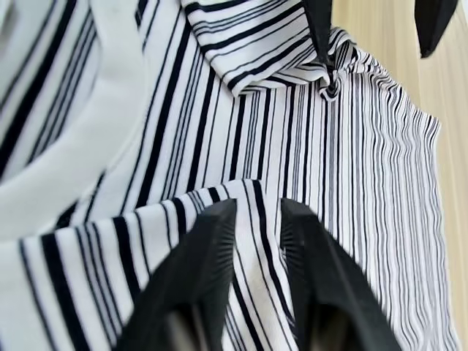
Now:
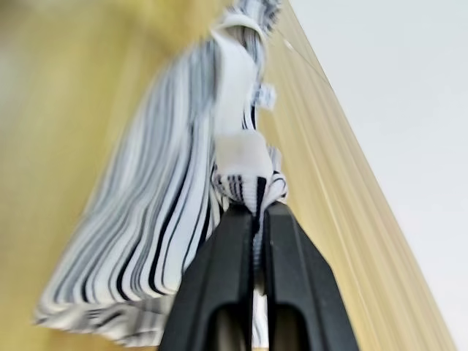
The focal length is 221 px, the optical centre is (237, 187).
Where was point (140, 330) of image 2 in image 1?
out of view
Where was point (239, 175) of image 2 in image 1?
moved
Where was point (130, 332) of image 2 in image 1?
out of view
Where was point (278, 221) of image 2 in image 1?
on the gripper
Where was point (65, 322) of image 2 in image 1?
out of view
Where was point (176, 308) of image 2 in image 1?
on the gripper
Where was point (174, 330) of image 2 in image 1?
on the gripper
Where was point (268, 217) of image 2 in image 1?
on the gripper
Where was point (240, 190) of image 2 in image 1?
moved
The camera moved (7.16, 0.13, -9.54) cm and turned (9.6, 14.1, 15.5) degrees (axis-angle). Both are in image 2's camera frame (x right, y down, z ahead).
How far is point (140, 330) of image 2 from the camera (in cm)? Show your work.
Same point in image 1: out of view, so can't triangulate
Depth ≈ 16.4 cm
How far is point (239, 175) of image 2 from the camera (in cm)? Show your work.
Same point in image 1: it moved, so can't triangulate
Depth ≈ 8.2 cm
